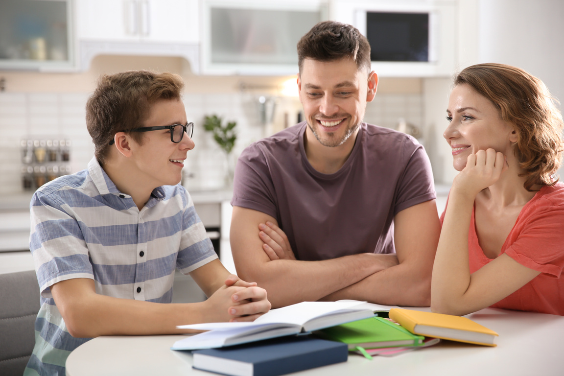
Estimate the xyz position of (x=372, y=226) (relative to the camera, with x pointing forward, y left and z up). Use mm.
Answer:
(1518, -272, -117)

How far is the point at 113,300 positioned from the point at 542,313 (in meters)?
0.95

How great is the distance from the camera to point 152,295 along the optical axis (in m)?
1.28

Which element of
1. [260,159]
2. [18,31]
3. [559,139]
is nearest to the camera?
[559,139]

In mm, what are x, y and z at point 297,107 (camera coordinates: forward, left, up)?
(3555, -109, 564)

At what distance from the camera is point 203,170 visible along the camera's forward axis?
11.2 feet

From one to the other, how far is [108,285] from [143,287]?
0.09 metres

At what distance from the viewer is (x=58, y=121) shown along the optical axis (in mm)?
3178

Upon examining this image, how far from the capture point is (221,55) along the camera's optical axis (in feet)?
10.3

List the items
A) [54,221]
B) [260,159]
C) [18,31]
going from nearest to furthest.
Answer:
[54,221]
[260,159]
[18,31]

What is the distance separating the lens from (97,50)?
2.93 metres

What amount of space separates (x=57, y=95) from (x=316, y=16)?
67.9 inches

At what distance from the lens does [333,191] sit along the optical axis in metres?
1.53

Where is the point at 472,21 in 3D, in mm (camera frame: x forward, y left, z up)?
(3193, -1205, 1053)

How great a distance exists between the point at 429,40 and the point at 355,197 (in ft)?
7.21

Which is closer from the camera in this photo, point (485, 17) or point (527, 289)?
point (527, 289)

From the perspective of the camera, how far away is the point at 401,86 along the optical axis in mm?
3748

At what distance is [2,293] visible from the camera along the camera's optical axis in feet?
4.06

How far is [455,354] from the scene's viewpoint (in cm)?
87

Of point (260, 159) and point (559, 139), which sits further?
point (260, 159)

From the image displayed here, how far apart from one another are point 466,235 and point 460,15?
8.44 ft

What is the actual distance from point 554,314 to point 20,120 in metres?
3.06

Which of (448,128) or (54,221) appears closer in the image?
(54,221)
